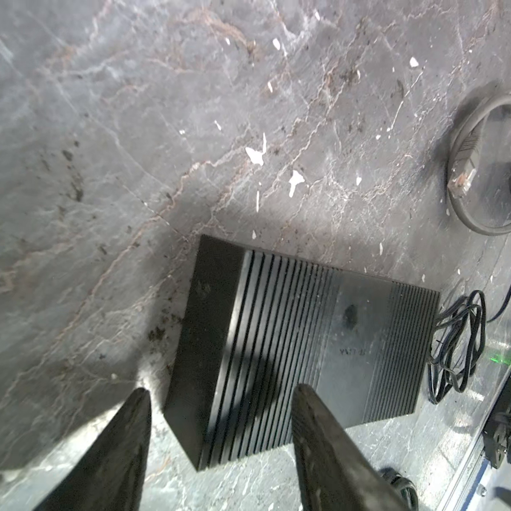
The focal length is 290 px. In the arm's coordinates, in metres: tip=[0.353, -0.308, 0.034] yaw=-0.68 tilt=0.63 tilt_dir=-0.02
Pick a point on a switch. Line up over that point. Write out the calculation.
Switch: pixel (292, 335)
Spot straight below the gripper: (219, 407)
Offset right in the image: about 0.028 m
Offset up in the image: about 0.018 m
Image right, in the arm's axes = (cos(yaw), sin(yaw)) = (cos(-0.68), sin(-0.68)) = (0.778, -0.629)
Image up, in the arm's axes = (-sin(yaw), cos(yaw)) = (0.629, 0.778)
Move = offset right * image right + offset up * image up = 0.028 * (0.778, -0.629) + 0.018 * (0.629, 0.778) = (0.033, -0.004) m
Target = tip + move = (0.353, -0.308) + (0.033, -0.004) = (0.386, -0.312) m
Length of the move = sqrt(0.033^2 + (-0.004)^2) = 0.033 m
Already lined up (within 0.02 m)? 0.033 >= 0.02, so no
